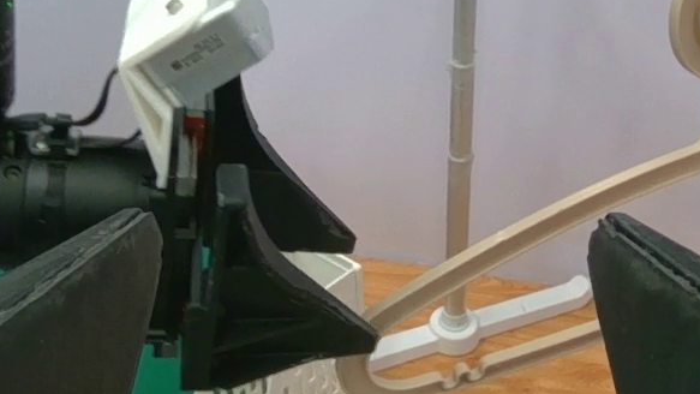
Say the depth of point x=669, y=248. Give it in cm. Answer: 11.6 cm
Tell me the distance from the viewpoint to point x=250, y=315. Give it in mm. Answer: 306 mm
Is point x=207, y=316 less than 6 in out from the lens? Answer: Nope
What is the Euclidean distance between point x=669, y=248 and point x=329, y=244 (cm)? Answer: 28.7 cm
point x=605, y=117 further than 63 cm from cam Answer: Yep
